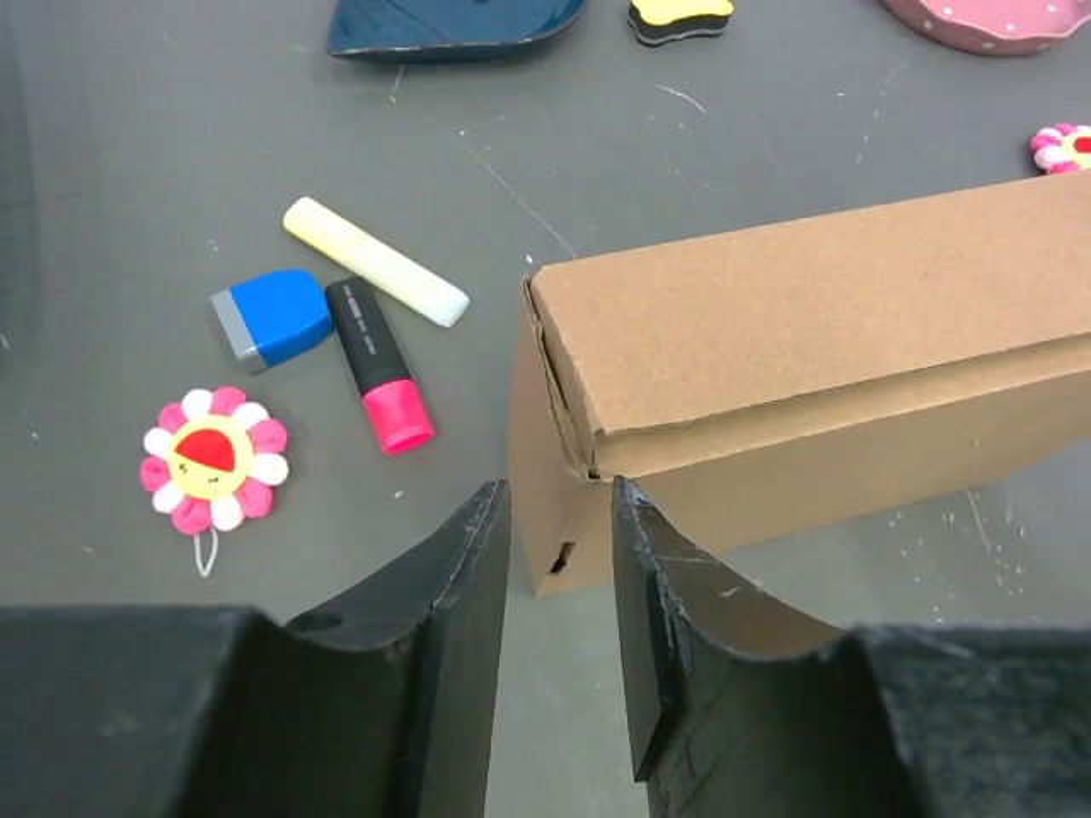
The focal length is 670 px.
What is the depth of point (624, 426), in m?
0.158
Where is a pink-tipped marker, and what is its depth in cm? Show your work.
Location: (392, 399)
Endpoints: (353, 374), (402, 355)
Apparent span = √((402 − 353)² + (374 − 355)²) = 53 px
Physical span ≈ 2.7 cm
Depth = focal length × physical span / apparent span = 670 × 2.7 / 53 = 34.1 cm
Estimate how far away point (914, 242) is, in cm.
18.9
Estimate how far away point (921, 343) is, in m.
0.175
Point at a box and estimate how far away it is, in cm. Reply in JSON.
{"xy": [805, 374], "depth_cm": 16.8}
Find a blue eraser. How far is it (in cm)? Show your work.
Location: (275, 316)
Endpoints: (228, 337), (323, 296)
Apparent span = √((323 − 228)² + (337 − 296)²) = 103 px
Physical span ≈ 5.2 cm
Depth = focal length × physical span / apparent span = 670 × 5.2 / 103 = 33.8 cm
